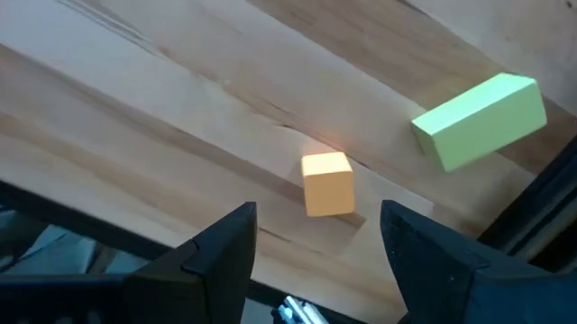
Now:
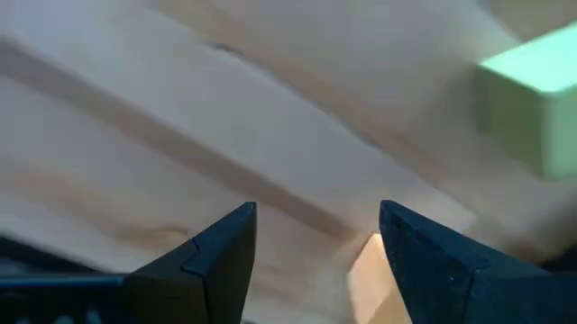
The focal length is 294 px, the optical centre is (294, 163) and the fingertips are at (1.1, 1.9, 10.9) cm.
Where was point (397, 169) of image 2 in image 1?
[381, 178]
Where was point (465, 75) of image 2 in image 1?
[406, 126]
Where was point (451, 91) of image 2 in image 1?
[401, 135]
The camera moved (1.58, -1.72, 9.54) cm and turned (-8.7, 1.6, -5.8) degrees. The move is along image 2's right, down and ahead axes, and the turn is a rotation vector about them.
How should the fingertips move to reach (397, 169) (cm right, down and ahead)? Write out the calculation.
Match in image 1: (381, 178)
Lens distortion: small
Without the rotation = (381, 178) rotated by (8.7, -1.6, 5.8) degrees = (373, 142)
Disparity in y = 142 - 169 = -27 px
Pixels from centre = 142 - 163 = -21 px
Depth = (focal length · move down - pixels from centre · move ahead) / disparity = (294 · (-1.72) - (-21) · 9.54) / (-27) = (-505.68 - (-200.34)) / (-27) = -305.34 / (-27) = 11.3 cm
Right of the camera = (x - centre x) · depth / focal length = (397 - 294) · 11.3 / 294 = 4.0 cm
Down from the camera = (y - centre y) · depth / focal length = (169 - 163) · 11.3 / 294 = 0.2 cm
From the fingertips = (right, down, depth) - fingertips = (4.0, 0.2, 11.3) - (1.1, 1.9, 10.9) = (2.9, -1.7, 0.4) cm
Between the fingers? maybe
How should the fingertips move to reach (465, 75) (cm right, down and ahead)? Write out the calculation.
Match in image 1: (406, 126)
Lens distortion: small
Without the rotation = (406, 126) rotated by (8.7, -1.6, 5.8) degrees = (405, 92)
Disparity in x = 405 - 465 = -60 px
Pixels from centre = 405 - 294 = 111 px
Depth = (focal length · move right - pixels from centre · move ahead) / disparity = (294 · 1.58 - 111 · 9.54) / (-60) = (464.52 - 1058.94) / (-60) = -594.42 / (-60) = 9.9 cm
Right of the camera = (x - centre x) · depth / focal length = (465 - 294) · 9.9 / 294 = 5.8 cm
Down from the camera = (y - centre y) · depth / focal length = (75 - 163) · 9.9 / 294 = -3.0 cm
From the fingertips = (right, down, depth) - fingertips = (5.8, -3.0, 9.9) - (1.1, 1.9, 10.9) = (4.7, -4.9, -1.0) cm
Between the fingers? no
